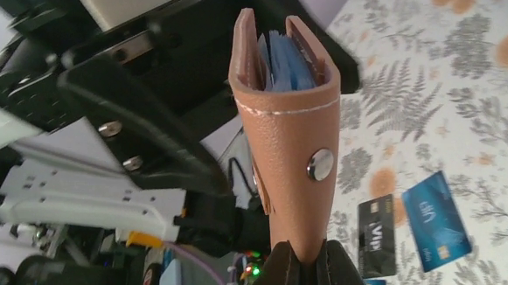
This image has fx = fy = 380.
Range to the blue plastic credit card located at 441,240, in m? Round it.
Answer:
Somewhere near 0.34 metres.
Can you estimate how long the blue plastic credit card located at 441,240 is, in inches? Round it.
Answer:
Roughly 3 inches at its longest.
